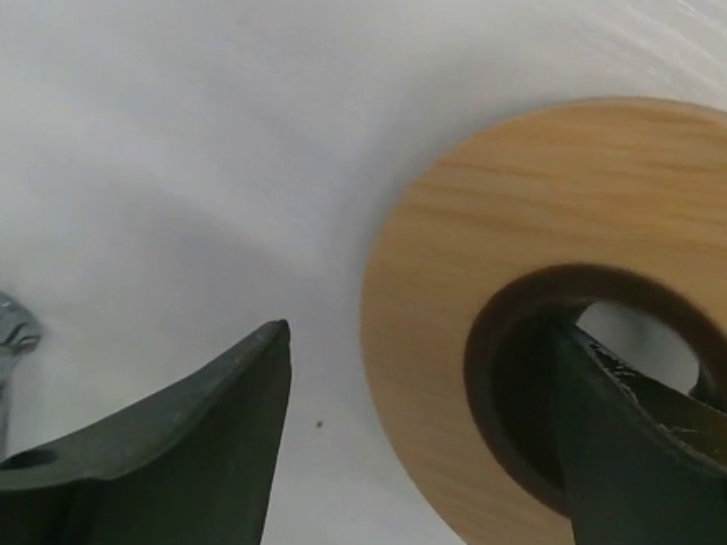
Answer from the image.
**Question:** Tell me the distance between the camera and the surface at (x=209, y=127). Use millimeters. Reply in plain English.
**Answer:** Looking through the camera, the surface at (x=209, y=127) is about 159 mm away.

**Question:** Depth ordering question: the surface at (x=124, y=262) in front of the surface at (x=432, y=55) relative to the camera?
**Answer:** No

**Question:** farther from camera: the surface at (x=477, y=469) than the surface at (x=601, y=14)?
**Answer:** Yes

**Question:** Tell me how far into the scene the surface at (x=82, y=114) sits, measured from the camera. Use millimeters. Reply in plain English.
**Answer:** The surface at (x=82, y=114) is at a depth of 170 mm.

